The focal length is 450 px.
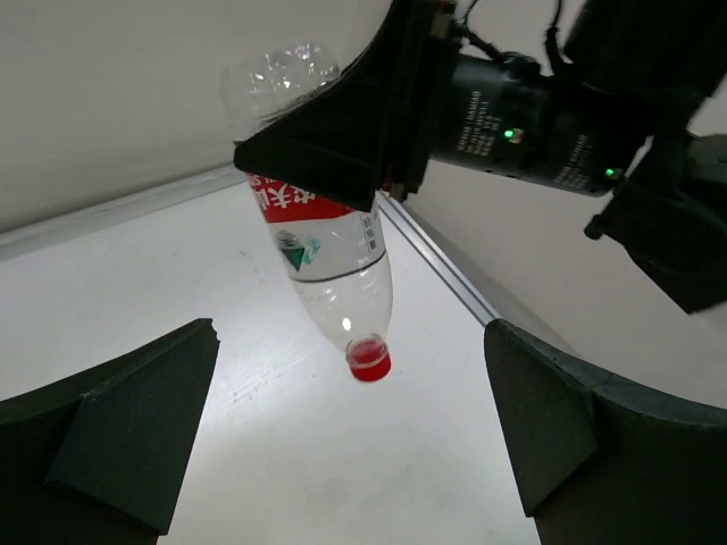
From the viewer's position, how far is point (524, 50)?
0.609m

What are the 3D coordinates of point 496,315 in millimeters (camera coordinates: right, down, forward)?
(222, 62, 758)

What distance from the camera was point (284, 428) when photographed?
530mm

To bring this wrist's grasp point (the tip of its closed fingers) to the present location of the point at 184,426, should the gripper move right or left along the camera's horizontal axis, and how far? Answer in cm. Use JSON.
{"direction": "left", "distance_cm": 4.5}

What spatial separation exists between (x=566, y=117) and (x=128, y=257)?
1.806ft

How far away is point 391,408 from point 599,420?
0.536 metres

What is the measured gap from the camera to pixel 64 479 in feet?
0.249

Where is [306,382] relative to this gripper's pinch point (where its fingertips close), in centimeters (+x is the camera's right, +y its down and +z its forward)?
(-7.2, 11.6, 42.1)

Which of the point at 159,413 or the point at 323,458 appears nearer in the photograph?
the point at 159,413

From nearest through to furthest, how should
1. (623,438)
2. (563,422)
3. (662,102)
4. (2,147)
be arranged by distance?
1. (623,438)
2. (563,422)
3. (662,102)
4. (2,147)

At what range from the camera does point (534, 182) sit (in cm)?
23.7

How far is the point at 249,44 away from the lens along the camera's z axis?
58.3 cm

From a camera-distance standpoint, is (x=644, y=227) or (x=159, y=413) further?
(x=644, y=227)

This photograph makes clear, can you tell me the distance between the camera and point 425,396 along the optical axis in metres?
0.617

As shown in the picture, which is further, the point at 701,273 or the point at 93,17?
the point at 93,17

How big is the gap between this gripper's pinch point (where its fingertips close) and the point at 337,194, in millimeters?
102

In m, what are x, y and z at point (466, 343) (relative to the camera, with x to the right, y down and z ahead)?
(0.155, 0.101, 0.693)

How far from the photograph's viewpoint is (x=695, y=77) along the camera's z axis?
0.181 m

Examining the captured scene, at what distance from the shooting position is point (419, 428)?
1.933 feet

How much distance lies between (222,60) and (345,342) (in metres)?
0.465

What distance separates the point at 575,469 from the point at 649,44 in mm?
180

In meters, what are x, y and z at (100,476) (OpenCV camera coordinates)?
(-0.052, 0.039, 0.086)

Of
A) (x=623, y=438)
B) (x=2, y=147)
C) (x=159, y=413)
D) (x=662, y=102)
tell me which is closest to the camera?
(x=623, y=438)

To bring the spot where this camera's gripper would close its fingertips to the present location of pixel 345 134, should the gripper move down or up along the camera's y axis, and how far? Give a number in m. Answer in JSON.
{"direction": "up", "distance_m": 0.086}

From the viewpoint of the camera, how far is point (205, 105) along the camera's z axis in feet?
2.006

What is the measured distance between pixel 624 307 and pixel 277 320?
495 mm

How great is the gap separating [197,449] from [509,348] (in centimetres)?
45.9
